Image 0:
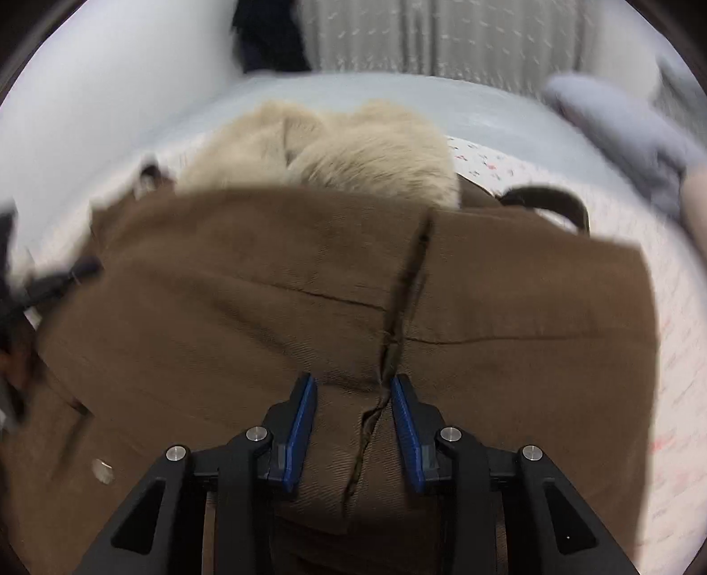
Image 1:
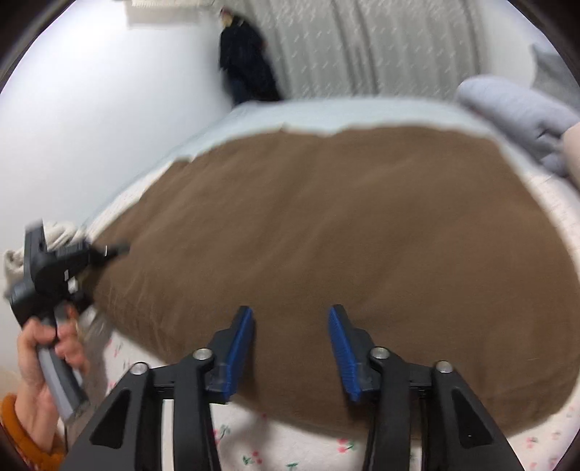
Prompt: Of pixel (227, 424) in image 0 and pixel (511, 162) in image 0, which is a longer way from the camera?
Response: Pixel (511, 162) in image 0

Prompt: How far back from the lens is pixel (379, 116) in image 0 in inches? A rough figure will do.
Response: 8 inches

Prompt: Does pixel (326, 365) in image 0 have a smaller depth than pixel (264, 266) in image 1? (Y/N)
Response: Y

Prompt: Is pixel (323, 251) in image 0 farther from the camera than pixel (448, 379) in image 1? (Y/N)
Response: Y

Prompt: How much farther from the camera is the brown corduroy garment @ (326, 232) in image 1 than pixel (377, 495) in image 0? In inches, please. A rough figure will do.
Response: 3 inches

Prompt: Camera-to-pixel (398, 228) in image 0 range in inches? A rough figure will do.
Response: 5 inches

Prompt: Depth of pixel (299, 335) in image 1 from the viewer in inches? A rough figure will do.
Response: 4 inches

